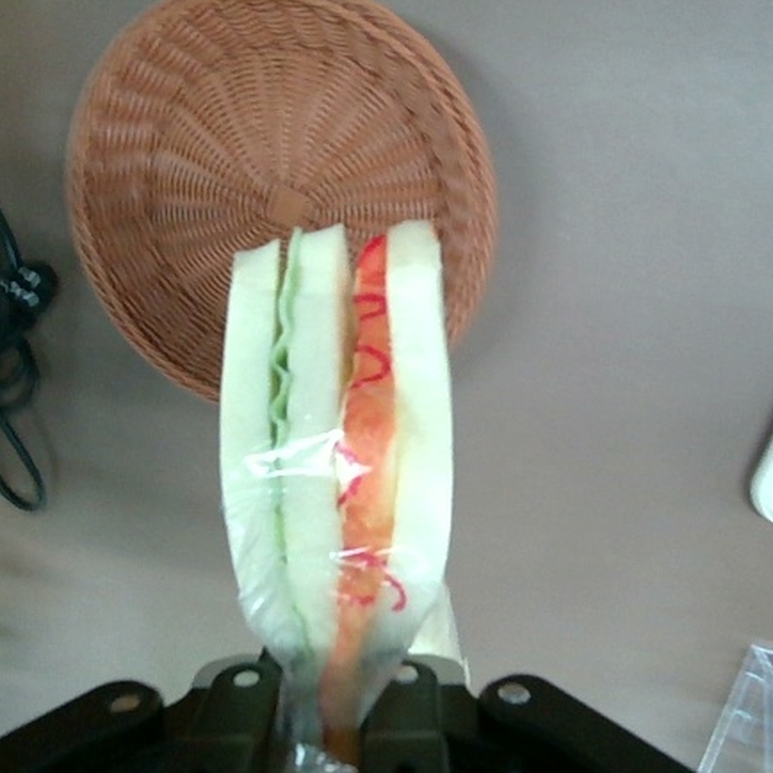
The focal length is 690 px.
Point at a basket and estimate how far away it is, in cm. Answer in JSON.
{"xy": [269, 104], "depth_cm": 47.3}
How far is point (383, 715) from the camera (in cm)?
10.3
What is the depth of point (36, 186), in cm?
52.1
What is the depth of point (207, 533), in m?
0.60
